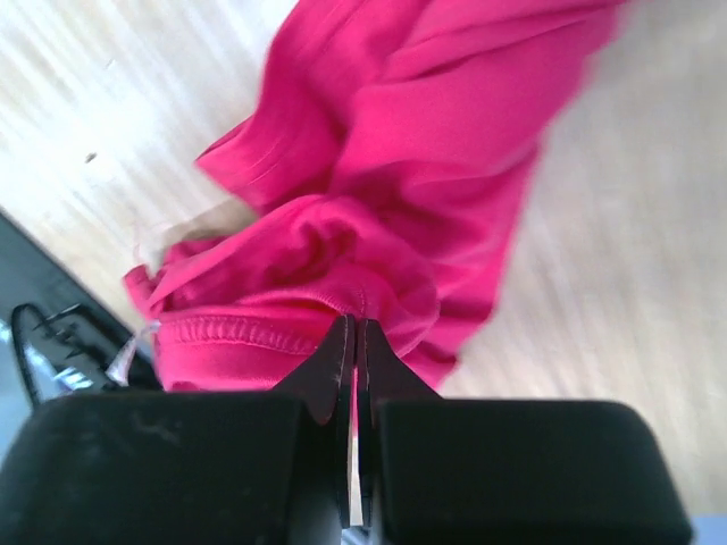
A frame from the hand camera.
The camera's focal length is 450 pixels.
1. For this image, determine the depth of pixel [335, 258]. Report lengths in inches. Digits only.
7.3
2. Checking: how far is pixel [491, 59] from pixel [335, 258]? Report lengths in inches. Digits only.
3.7
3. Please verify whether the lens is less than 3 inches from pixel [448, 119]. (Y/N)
N
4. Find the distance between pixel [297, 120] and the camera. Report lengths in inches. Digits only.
7.2
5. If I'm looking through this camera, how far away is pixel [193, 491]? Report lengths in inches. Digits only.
1.2
